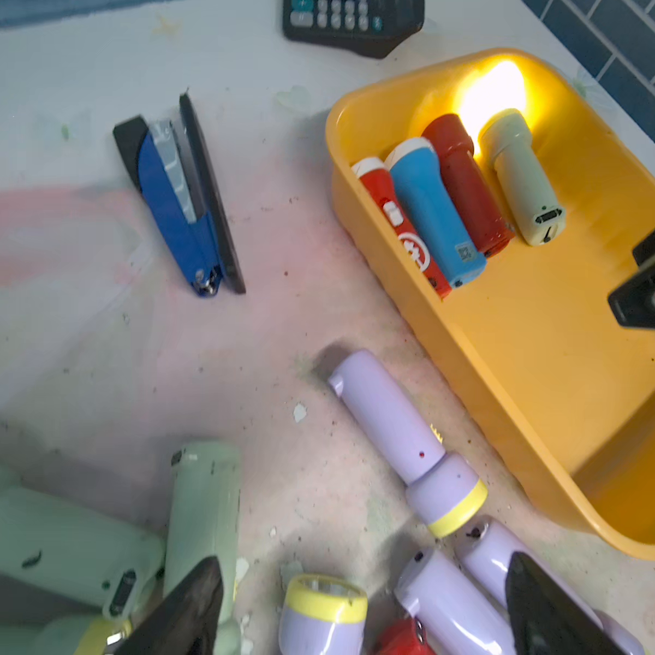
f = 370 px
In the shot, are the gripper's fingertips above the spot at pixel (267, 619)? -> yes
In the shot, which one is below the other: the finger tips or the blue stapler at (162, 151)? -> the finger tips
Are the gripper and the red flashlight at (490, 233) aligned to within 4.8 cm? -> no
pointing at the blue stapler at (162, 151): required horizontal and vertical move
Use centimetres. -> left 14.7 cm / up 8.8 cm
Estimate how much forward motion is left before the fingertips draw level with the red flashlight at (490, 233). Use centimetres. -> 24.0 cm
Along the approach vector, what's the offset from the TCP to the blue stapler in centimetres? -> 23.9 cm
